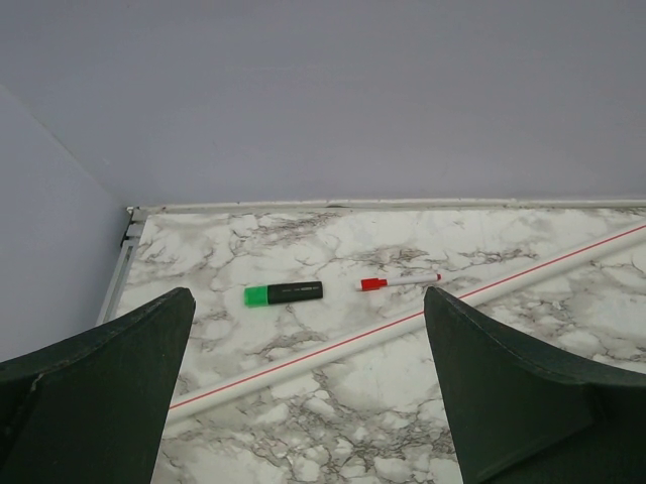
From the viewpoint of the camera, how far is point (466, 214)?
56.8 centimetres

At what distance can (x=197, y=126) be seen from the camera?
0.499 m

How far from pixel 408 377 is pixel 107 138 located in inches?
19.55

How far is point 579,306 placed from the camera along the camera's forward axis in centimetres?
48.5

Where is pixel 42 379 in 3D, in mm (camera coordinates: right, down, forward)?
(-52, 24, 71)

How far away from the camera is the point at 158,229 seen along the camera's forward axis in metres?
0.619

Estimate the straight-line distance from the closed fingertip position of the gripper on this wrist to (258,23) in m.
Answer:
0.332

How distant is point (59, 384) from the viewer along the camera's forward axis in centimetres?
7.5

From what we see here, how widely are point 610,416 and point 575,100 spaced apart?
1.570 feet

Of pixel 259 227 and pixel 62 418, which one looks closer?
pixel 62 418

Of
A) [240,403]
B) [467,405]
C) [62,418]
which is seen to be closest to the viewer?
[62,418]

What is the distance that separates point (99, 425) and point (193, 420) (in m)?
0.432

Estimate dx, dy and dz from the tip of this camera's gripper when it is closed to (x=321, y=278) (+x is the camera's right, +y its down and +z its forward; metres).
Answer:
(0.000, 0.025, 0.396)

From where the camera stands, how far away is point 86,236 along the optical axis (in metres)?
0.580

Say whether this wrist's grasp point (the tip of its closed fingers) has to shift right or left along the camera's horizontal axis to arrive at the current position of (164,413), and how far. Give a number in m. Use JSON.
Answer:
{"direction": "left", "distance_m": 0.045}

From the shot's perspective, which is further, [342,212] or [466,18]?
[342,212]

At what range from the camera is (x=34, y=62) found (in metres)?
0.429

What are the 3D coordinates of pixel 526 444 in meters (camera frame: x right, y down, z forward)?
(0.038, 0.038, 0.075)

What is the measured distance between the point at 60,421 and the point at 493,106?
479 mm

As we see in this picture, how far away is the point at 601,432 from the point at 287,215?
0.561m

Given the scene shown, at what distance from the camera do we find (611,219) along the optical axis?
53.8cm

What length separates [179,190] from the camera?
0.613 metres

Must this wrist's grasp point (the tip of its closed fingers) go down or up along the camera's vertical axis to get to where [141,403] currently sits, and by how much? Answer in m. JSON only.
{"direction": "down", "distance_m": 0.024}

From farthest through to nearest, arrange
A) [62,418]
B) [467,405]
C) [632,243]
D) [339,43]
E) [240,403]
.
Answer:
[632,243]
[240,403]
[339,43]
[467,405]
[62,418]

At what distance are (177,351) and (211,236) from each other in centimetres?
48.6

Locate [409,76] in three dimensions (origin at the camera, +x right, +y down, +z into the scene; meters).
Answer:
(0.088, -0.182, 0.419)

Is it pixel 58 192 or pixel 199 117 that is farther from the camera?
pixel 58 192
